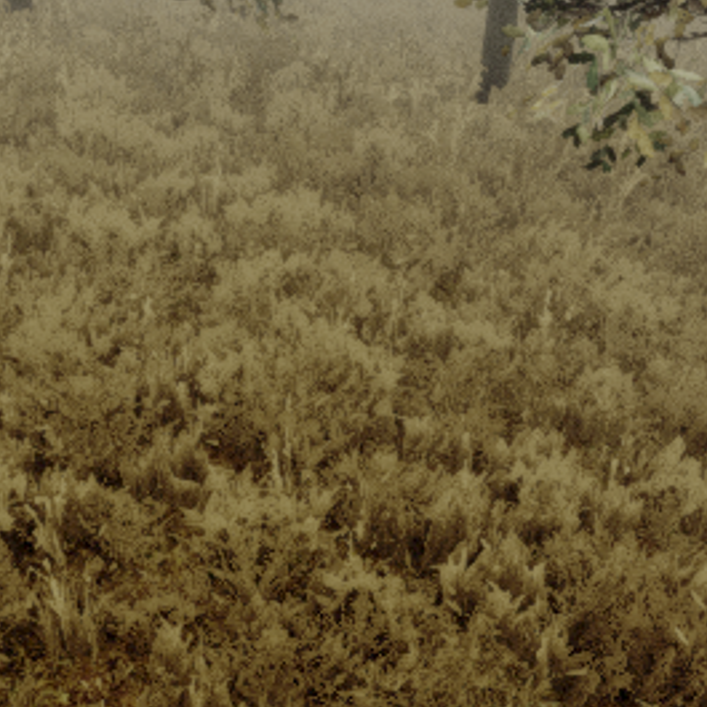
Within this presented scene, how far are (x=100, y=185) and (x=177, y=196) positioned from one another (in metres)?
0.66

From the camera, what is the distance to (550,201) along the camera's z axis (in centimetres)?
730

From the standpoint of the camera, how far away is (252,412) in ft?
15.2

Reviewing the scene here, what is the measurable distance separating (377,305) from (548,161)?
352 centimetres

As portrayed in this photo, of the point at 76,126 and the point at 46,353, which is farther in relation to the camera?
the point at 76,126

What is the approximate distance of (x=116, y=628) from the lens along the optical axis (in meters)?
3.41

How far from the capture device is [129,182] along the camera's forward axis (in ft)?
23.8

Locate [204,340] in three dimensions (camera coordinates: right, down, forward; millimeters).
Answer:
(-894, -70, 4931)

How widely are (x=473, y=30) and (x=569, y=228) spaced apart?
791 centimetres

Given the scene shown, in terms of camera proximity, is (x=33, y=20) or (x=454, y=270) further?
(x=33, y=20)

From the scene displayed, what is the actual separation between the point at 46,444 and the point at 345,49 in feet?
27.4

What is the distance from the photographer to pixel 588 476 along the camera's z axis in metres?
4.68

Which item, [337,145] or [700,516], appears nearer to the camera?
[700,516]

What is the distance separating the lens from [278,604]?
12.1 feet

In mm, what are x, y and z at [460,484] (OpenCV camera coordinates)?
(506, 666, 4358)

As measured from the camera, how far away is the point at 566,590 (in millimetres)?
3767

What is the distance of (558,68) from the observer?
703 cm

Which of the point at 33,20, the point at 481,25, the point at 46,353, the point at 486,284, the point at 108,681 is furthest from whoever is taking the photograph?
the point at 481,25

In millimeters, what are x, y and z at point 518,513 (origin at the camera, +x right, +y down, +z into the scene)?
(761, 777, 4195)

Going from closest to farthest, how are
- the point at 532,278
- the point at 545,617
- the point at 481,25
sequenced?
1. the point at 545,617
2. the point at 532,278
3. the point at 481,25

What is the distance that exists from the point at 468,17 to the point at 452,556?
12.3m

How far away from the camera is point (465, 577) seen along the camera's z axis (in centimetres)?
399

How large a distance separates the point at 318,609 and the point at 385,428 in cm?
138
